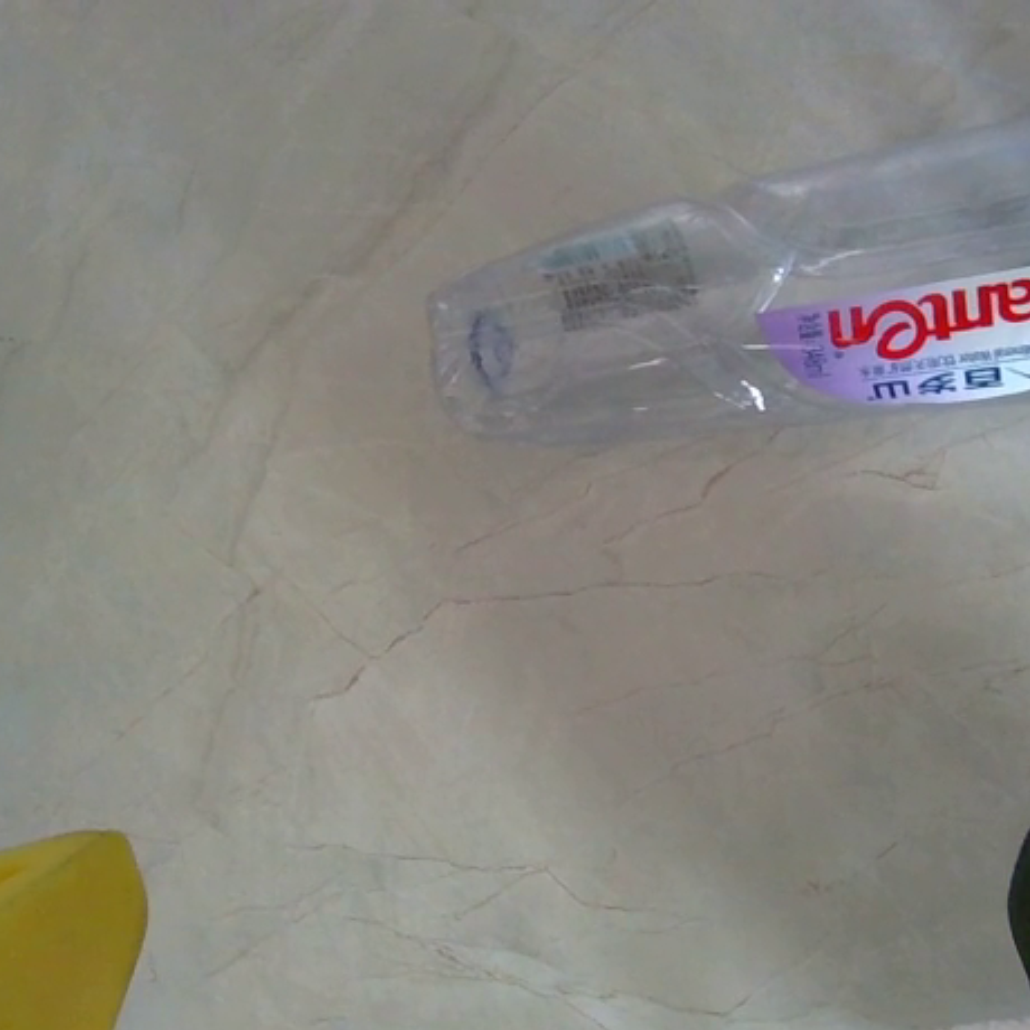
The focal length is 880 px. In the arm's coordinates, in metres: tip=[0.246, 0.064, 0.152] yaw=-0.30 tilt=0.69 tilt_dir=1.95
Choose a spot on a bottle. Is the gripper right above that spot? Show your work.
Bottle: at (820, 314)
Where the gripper would land: (839, 706)
Gap right in the image ~ 0.010 m, ignoring height (the point only appears left of the landing spot because of the viewpoint)
Gap up in the image ~ 0.084 m
Image right, in the arm's axes = (cos(yaw), sin(yaw)) = (cos(-0.30), sin(-0.30)) = (0.955, -0.296)
Image up, in the arm's axes = (-sin(yaw), cos(yaw)) = (0.296, 0.955)
Move = gap right * image right + gap up * image up = 0.010 * (0.955, -0.296) + 0.084 * (0.296, 0.955) = (0.034, 0.077) m
New position = tip + move = (0.246, 0.064) + (0.034, 0.077) = (0.280, 0.141) m
Length of the move = sqrt(0.034**2 + 0.077**2) = 0.084 m
Lined up (within 0.02 m)? 0.084 >= 0.02, so no
